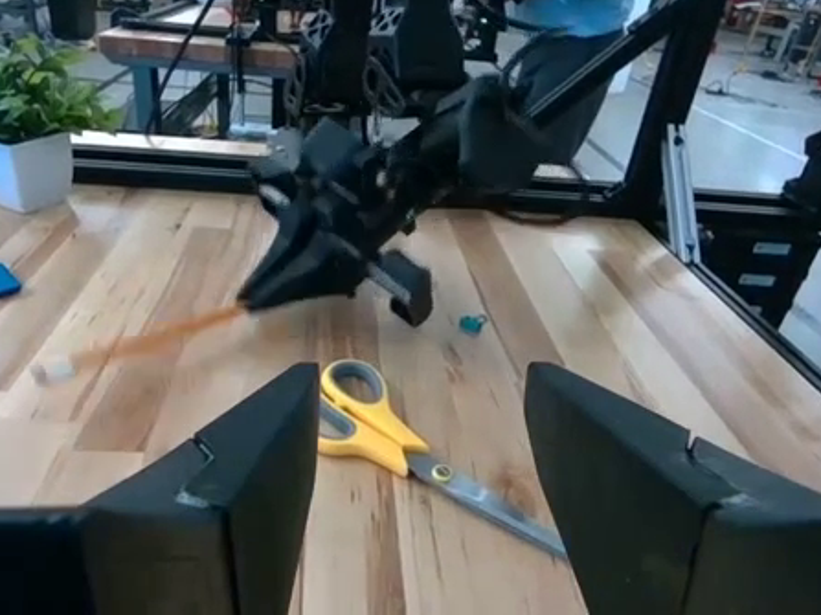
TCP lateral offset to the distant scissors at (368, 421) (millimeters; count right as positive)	-18
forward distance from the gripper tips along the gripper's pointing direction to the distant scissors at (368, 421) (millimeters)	196
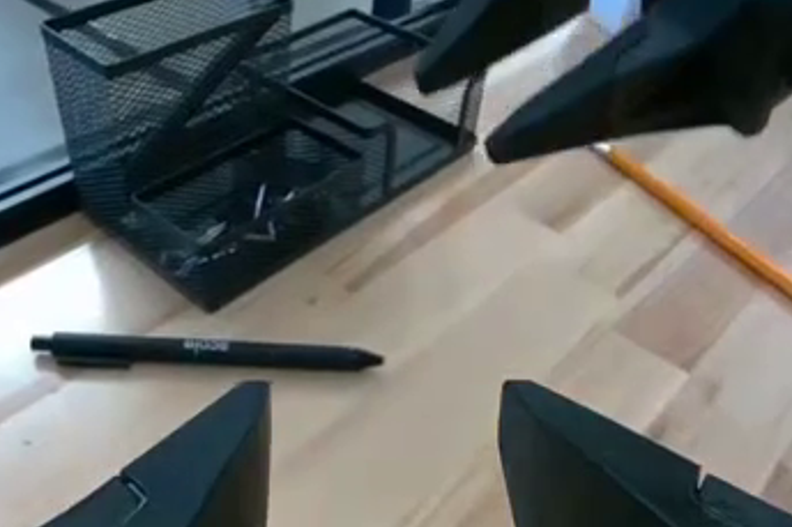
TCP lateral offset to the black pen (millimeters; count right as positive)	-62
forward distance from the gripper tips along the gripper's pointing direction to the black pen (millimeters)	182
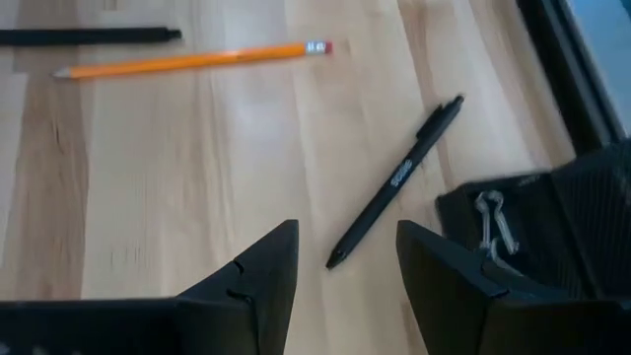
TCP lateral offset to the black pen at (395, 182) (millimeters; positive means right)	35
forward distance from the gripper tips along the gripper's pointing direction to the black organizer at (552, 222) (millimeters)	60
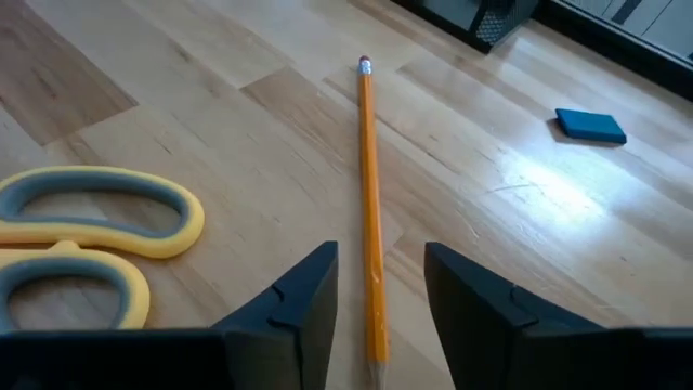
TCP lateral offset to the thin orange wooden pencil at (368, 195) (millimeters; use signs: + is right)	-3
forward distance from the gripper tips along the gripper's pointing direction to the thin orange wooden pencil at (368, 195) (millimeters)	58
